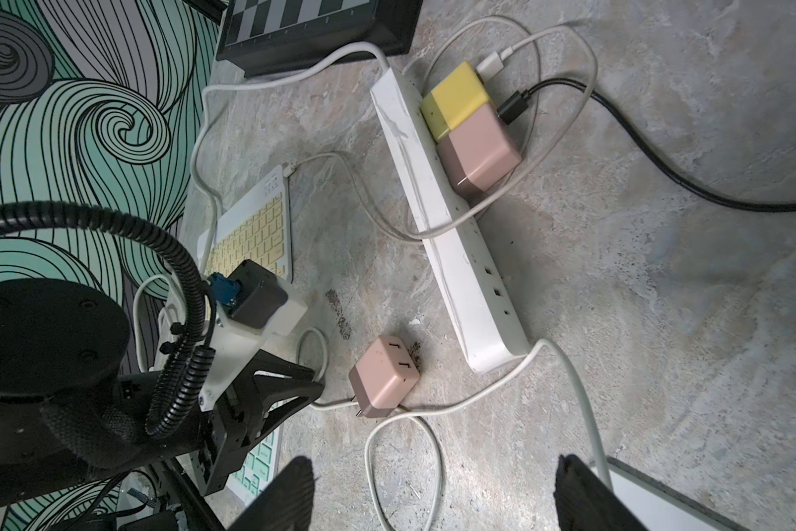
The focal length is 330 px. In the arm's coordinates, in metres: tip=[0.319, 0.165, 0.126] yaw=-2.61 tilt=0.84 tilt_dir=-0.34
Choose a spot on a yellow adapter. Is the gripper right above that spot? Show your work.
Yellow adapter: pixel (460, 95)
Going straight down, the gripper lands at: (554, 405)
Offset right in the picture ≈ -0.048 m
Offset up in the picture ≈ 0.191 m
Picture right, in the arm's axes = (cos(yaw), sin(yaw)) = (cos(-2.61), sin(-2.61)) = (-0.862, -0.507)
Picture up, in the arm's axes = (-sin(yaw), cos(yaw)) = (0.507, -0.862)
Move = offset right × picture right + offset up × picture up = -0.048 × (-0.862, -0.507) + 0.191 × (0.507, -0.862) = (0.138, -0.140) m
New position = tip + move = (0.319, 0.165) + (0.138, -0.140) = (0.457, 0.025) m
Length of the move = √(0.138² + (-0.140)²) = 0.197 m
Lined up (within 0.02 m)? 0.197 ≥ 0.02, so no
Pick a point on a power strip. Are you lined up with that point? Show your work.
Power strip: pixel (486, 323)
Going straight down, the gripper lands at: (554, 405)
Offset right in the picture ≈ -0.021 m
Offset up in the picture ≈ 0.043 m
Picture right, in the arm's axes = (cos(yaw), sin(yaw)) = (cos(-2.61), sin(-2.61)) = (-0.862, -0.507)
Picture up, in the arm's axes = (-sin(yaw), cos(yaw)) = (0.507, -0.862)
Move = offset right × picture right + offset up × picture up = -0.021 × (-0.862, -0.507) + 0.043 × (0.507, -0.862) = (0.040, -0.026) m
New position = tip + move = (0.319, 0.165) + (0.040, -0.026) = (0.359, 0.139) m
Length of the move = √(0.040² + (-0.026)²) = 0.048 m
Lined up (within 0.02 m)? 0.048 ≥ 0.02, so no
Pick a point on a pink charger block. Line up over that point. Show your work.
Pink charger block: pixel (480, 155)
Going straight down, the gripper lands at: (554, 405)
Offset right in the picture ≈ -0.033 m
Offset up in the picture ≈ 0.145 m
Picture right, in the arm's axes = (cos(yaw), sin(yaw)) = (cos(-2.61), sin(-2.61)) = (-0.862, -0.507)
Picture up, in the arm's axes = (-sin(yaw), cos(yaw)) = (0.507, -0.862)
Move = offset right × picture right + offset up × picture up = -0.033 × (-0.862, -0.507) + 0.145 × (0.507, -0.862) = (0.102, -0.108) m
New position = tip + move = (0.319, 0.165) + (0.102, -0.108) = (0.421, 0.057) m
Length of the move = √(0.102² + (-0.108)²) = 0.149 m
Lined up before moving (within 0.02 m)? 0.149 ≥ 0.02, so no
